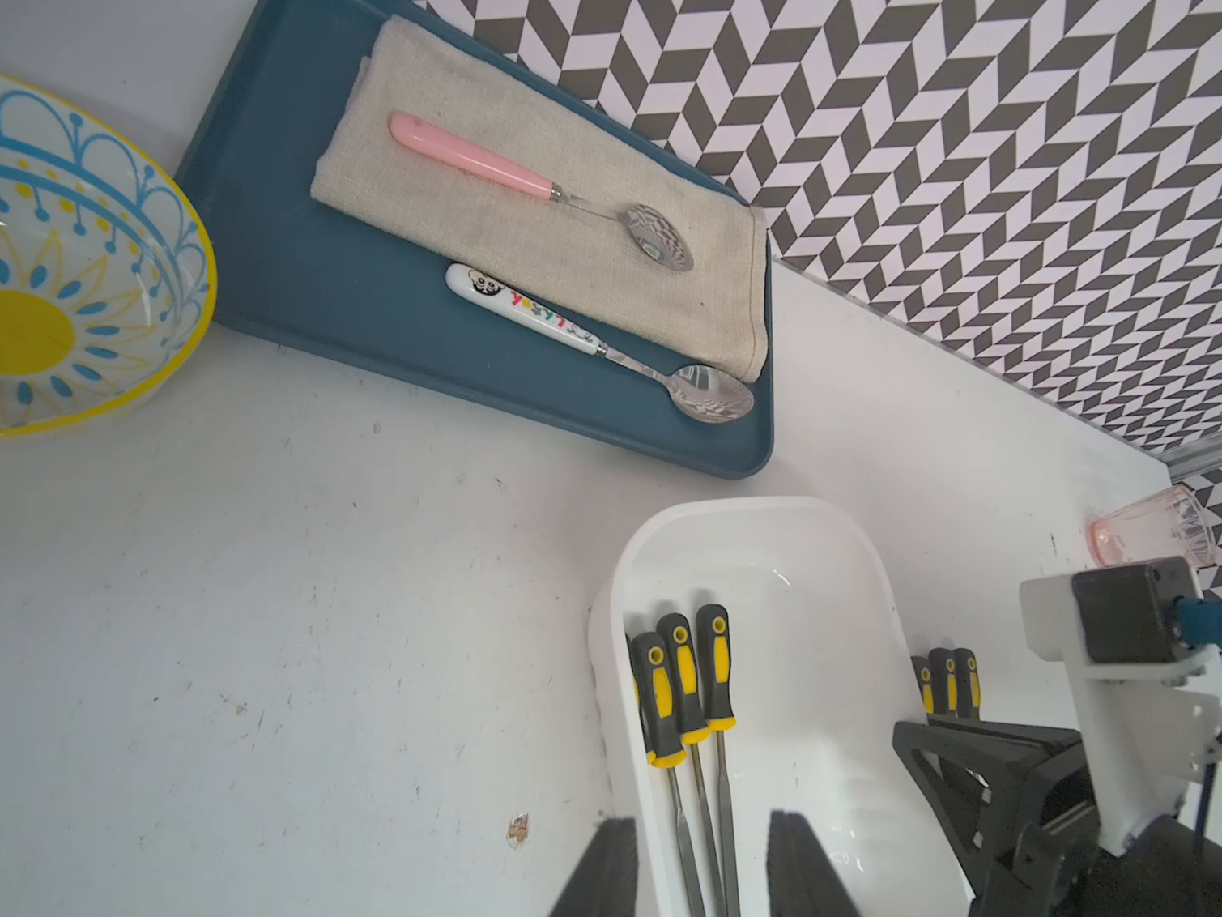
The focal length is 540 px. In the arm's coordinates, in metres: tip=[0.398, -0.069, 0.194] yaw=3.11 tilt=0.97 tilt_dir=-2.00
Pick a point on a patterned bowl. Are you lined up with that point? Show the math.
Patterned bowl: at (21, 253)
Spot straight below the gripper: (465, 780)
Gap right in the image ≈ -0.198 m
Gap up in the image ≈ 0.185 m
Image right, in the arm's axes = (cos(yaw), sin(yaw)) = (cos(3.11), sin(3.11)) = (-1.000, 0.032)
Image up, in the arm's axes = (-sin(yaw), cos(yaw)) = (-0.032, -1.000)
Move = gap right × image right + gap up × image up = -0.198 × (-1.000, 0.032) + 0.185 × (-0.032, -1.000) = (0.192, -0.191) m
New position = tip + move = (0.398, -0.069) + (0.192, -0.191) = (0.590, -0.260) m
Distance to move = √(0.192² + (-0.191)²) = 0.271 m
Lined up (within 0.02 m)? 0.271 ≥ 0.02, so no
